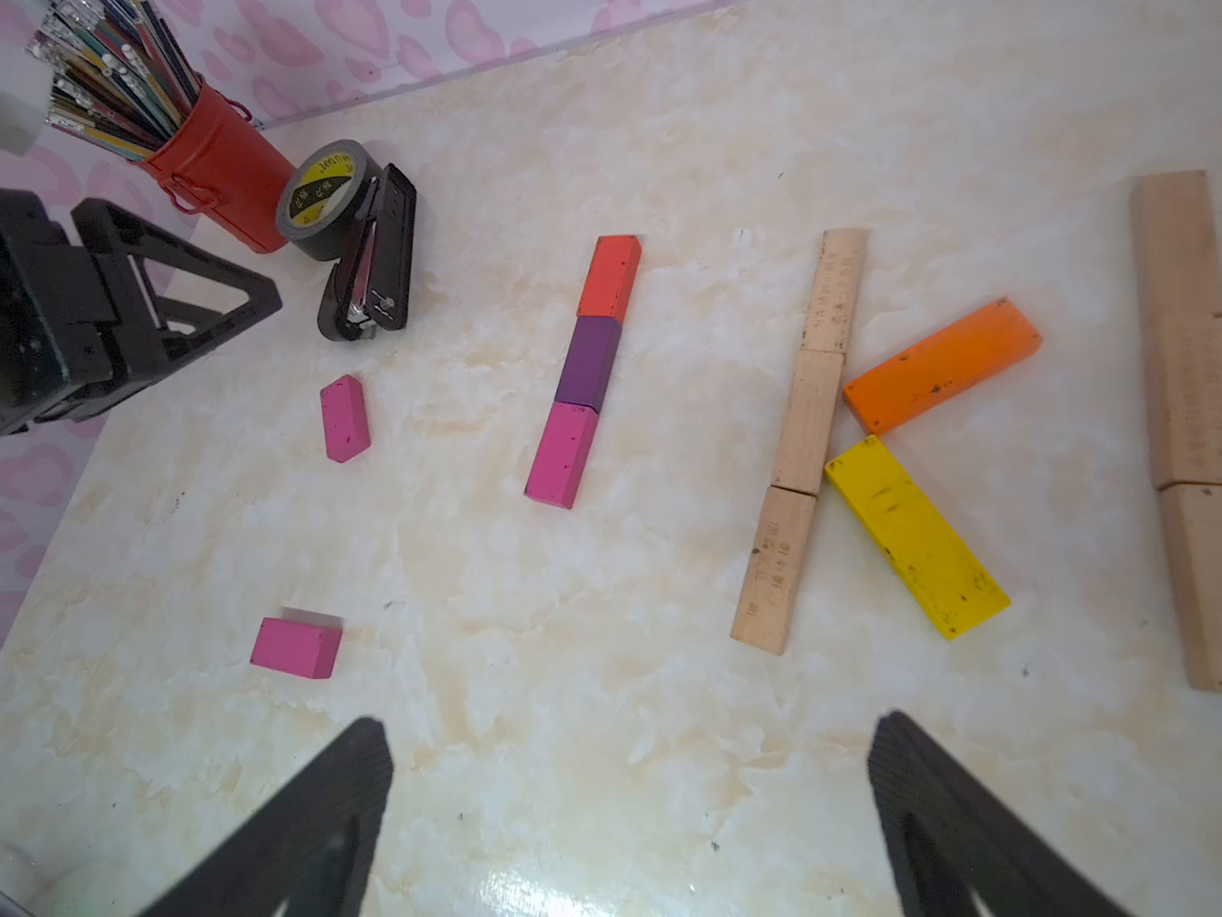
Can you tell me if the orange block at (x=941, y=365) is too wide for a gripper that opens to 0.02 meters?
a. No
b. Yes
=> b
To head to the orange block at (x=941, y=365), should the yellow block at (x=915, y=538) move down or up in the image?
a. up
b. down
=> a
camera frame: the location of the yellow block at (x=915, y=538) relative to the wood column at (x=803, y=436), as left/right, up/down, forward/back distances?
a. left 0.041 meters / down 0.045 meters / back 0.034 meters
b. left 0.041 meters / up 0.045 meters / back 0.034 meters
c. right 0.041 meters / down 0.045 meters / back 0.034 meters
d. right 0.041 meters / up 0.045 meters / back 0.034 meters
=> c
